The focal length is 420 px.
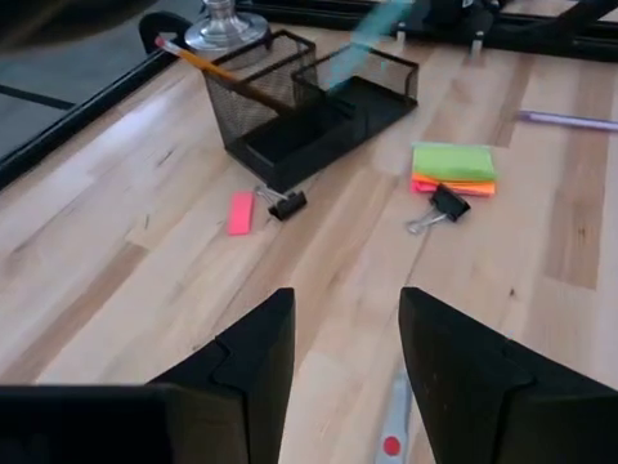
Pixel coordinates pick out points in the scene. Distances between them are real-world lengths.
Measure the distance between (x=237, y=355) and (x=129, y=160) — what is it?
0.47m

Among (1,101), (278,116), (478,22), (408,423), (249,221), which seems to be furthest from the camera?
(1,101)

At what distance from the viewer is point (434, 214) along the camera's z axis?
380 millimetres

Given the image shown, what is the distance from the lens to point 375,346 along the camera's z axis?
0.30 meters

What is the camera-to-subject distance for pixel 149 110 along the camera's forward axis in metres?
0.55

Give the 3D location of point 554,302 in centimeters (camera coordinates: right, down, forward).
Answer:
(18.5, 5.3, 31.0)

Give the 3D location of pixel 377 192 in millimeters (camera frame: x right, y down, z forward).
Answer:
(67, -38, 407)

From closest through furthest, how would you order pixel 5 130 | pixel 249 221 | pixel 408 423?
pixel 408 423 < pixel 249 221 < pixel 5 130

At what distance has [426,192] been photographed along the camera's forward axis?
1.314 feet

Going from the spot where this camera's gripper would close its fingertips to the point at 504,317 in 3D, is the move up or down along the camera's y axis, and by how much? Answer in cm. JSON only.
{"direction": "down", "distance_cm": 4.3}

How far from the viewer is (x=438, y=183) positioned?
393mm

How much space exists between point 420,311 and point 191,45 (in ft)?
2.02

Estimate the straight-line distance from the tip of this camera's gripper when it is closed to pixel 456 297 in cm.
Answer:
23.8

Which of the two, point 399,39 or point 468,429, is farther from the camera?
point 399,39

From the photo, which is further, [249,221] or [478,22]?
[478,22]

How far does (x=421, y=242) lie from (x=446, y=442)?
0.29m

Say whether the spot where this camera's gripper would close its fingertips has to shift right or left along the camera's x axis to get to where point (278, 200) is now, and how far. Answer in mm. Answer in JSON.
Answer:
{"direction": "left", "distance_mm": 40}

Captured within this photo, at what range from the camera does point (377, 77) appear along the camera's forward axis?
51.4 cm

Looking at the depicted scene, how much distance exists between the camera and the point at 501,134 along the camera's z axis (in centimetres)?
44.8

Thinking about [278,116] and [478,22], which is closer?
[278,116]

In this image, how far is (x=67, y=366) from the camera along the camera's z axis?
31.5 cm

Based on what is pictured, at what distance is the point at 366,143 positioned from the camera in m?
0.46

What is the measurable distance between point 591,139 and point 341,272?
30.8 cm

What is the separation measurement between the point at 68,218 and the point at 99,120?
179mm

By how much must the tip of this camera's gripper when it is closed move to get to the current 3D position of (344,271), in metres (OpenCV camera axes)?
(0.019, 0.013, 0.239)

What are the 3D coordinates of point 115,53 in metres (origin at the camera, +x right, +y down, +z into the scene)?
(-1.252, -1.153, 2.694)

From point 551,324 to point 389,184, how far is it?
0.19 metres
